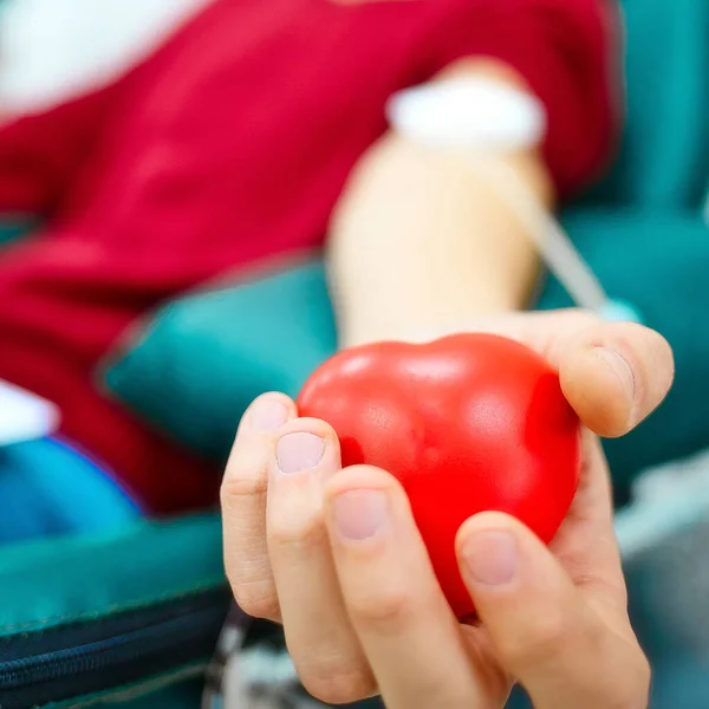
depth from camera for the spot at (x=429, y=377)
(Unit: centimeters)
27.2 centimeters.
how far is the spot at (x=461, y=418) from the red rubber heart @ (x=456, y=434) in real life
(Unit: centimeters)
0.4 centimeters.
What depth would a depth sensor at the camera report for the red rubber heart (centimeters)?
26.5 centimeters.
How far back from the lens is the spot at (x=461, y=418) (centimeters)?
26.6 centimeters.
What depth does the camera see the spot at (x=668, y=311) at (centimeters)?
39.5 centimeters.
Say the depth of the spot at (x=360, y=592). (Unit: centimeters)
25.4 centimeters.
